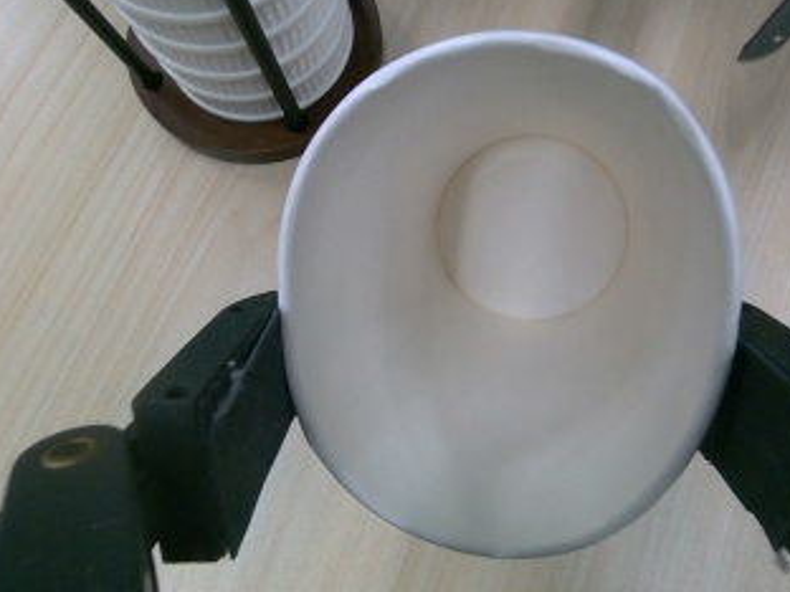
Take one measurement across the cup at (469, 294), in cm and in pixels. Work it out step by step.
Real size: about 6.8 cm
Edges: (279, 294), (738, 294)
Apparent size = 738 - 279 = 459 px
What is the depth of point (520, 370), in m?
0.11
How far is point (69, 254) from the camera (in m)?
0.22
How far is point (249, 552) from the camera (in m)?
0.20
